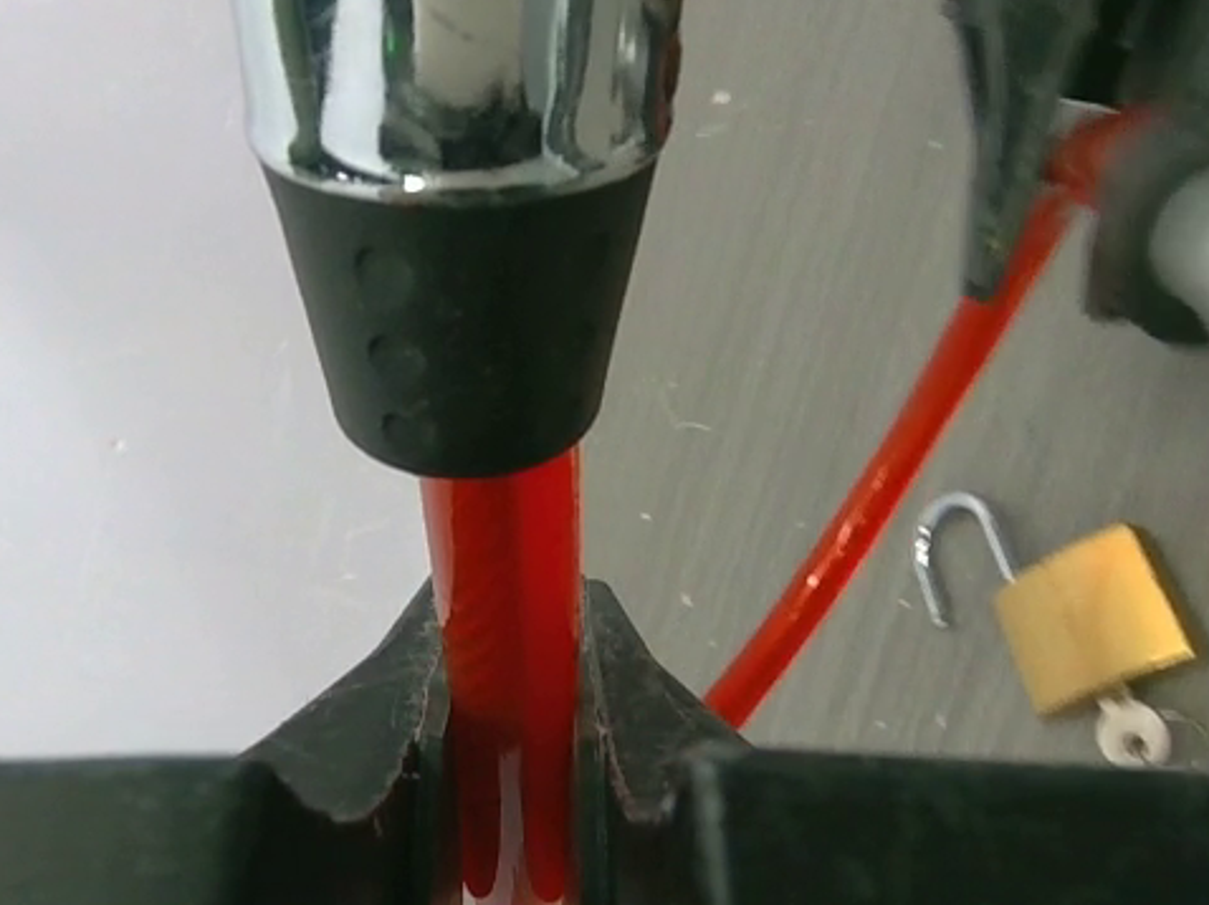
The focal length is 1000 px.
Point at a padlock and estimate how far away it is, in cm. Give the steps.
Location: (1088, 618)
Edge pixels: (1016, 667), (1135, 528)
Apparent size = √((1135 − 1016)² + (667 − 528)²) = 183 px
Actual size ≈ 5.1 cm
Depth = focal length × actual size ÷ apparent size = 1000 × 5.1 ÷ 183 = 27.9 cm
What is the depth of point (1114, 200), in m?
0.142
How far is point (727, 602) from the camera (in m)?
0.431
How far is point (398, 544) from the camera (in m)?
0.650
